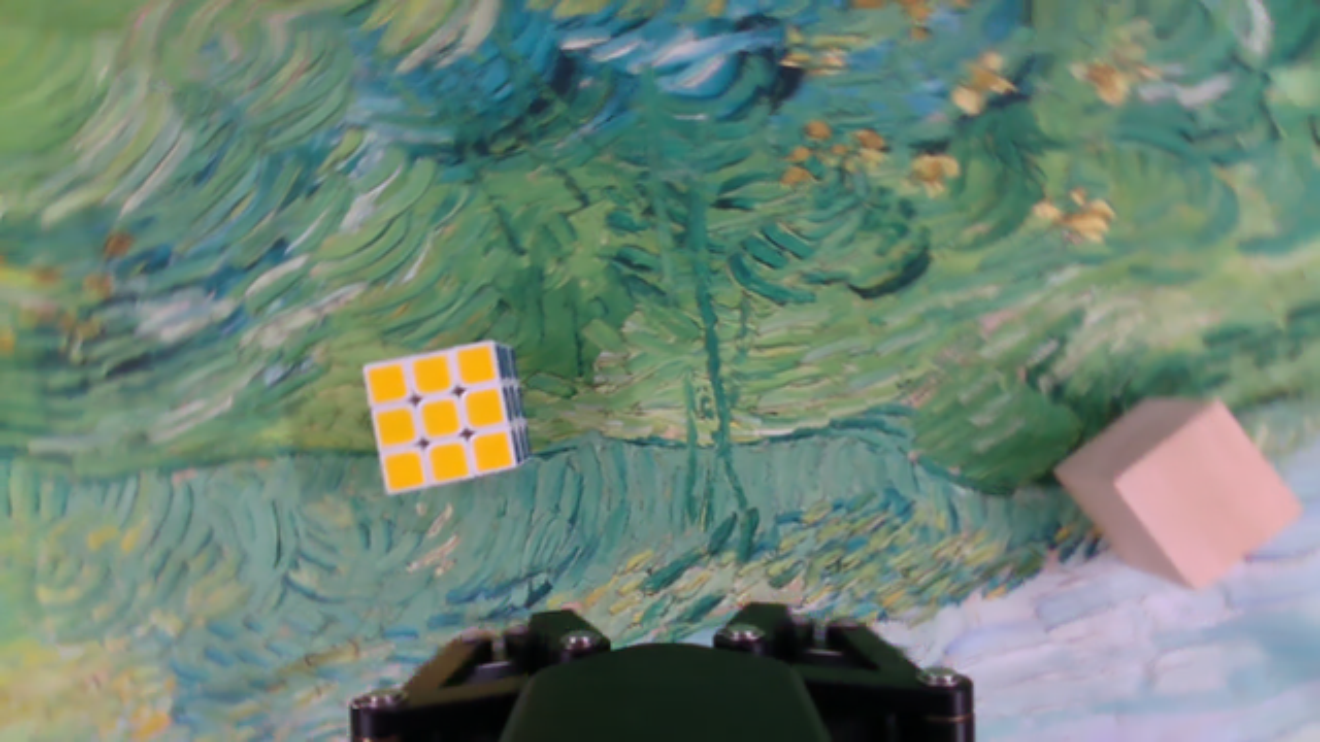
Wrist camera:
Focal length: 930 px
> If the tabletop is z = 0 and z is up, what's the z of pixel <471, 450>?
5.4 cm.
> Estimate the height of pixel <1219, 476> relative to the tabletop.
5.8 cm.
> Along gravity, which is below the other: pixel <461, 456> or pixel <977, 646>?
Pixel <977, 646>.
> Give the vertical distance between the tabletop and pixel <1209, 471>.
5.8 cm.
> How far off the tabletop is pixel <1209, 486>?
5.8 cm.
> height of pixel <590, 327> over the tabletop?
0.0 cm.
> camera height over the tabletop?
44.5 cm.
